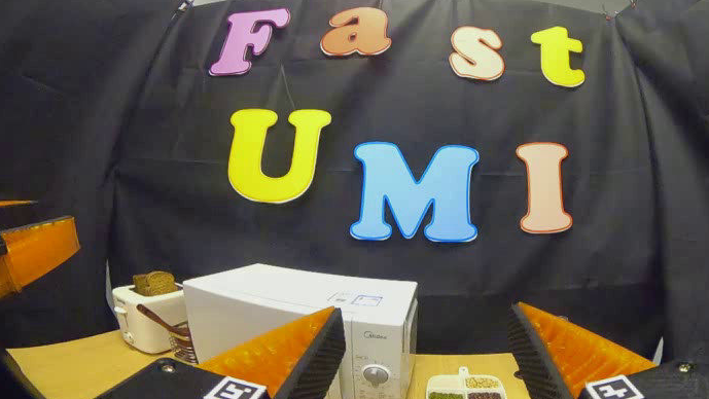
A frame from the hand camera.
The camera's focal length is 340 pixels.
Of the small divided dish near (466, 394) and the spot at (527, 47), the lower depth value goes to the small divided dish near (466, 394).
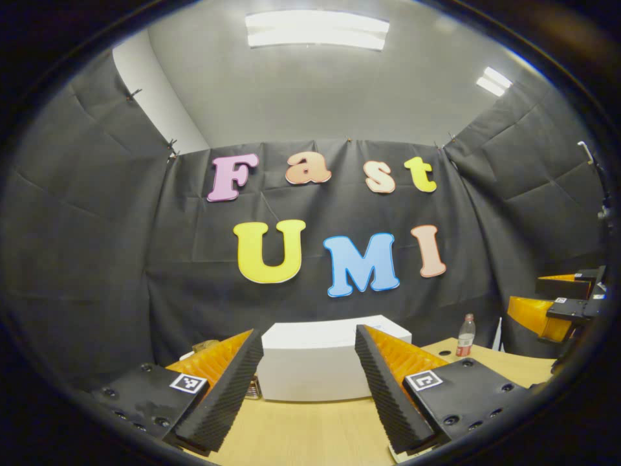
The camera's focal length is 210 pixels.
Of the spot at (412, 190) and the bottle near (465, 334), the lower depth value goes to the bottle near (465, 334).
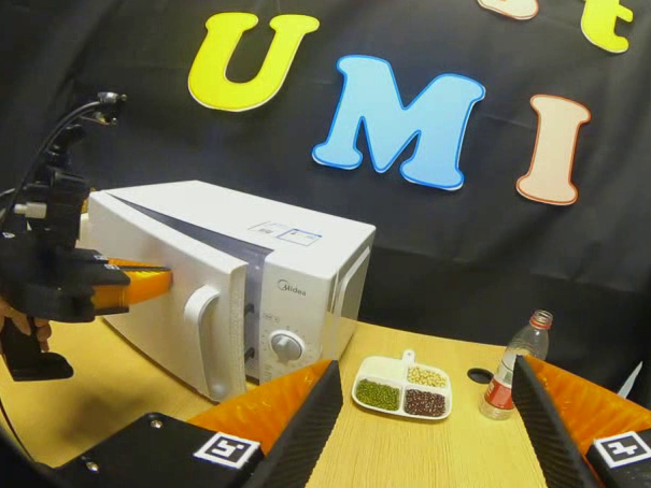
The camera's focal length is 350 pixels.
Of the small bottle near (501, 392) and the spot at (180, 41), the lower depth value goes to the small bottle near (501, 392).
